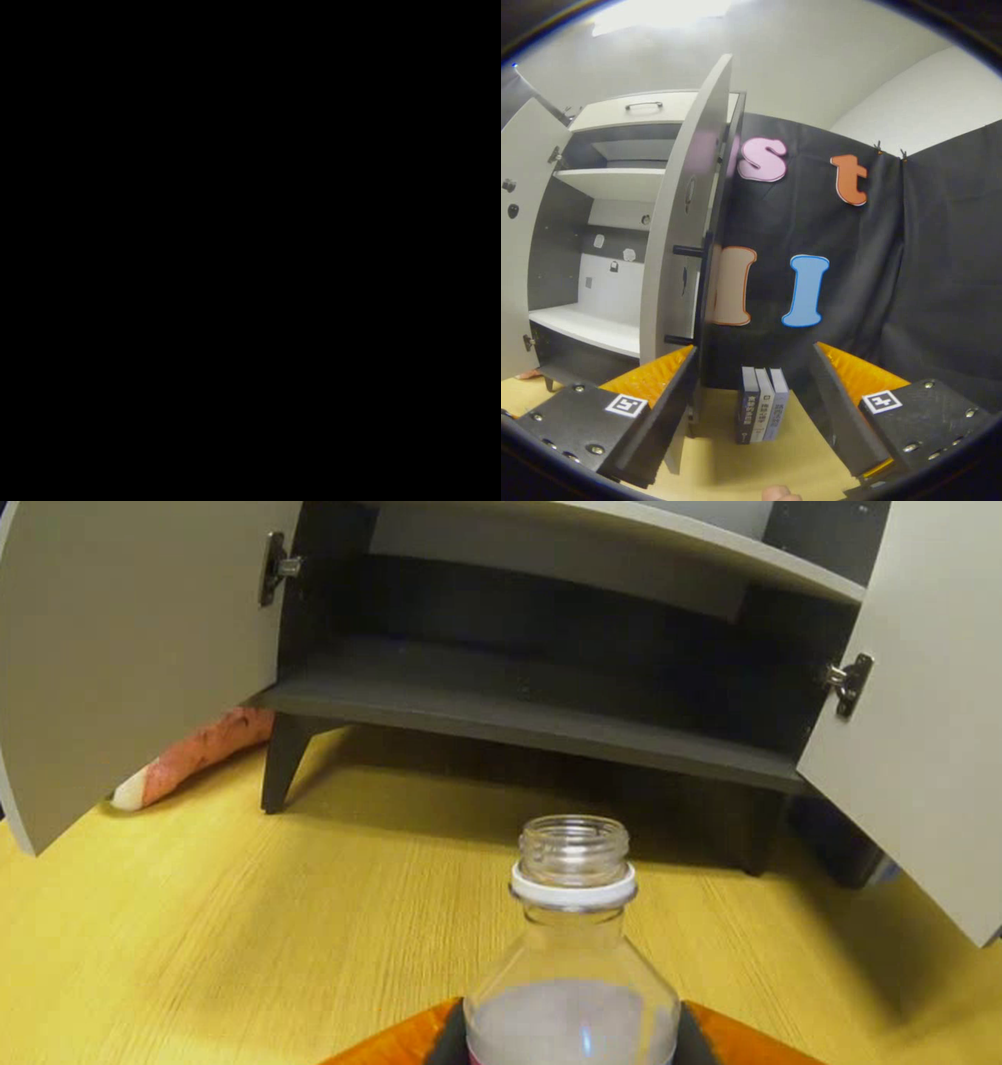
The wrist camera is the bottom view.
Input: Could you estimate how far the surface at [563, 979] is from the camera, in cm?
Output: about 10.7 cm
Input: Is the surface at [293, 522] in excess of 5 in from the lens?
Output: yes
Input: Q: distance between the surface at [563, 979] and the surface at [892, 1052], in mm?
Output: about 310 mm
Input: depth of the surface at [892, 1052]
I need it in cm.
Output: about 20.9 cm
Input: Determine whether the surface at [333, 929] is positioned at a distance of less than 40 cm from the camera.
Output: yes
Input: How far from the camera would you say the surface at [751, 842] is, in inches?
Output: about 15.7 in
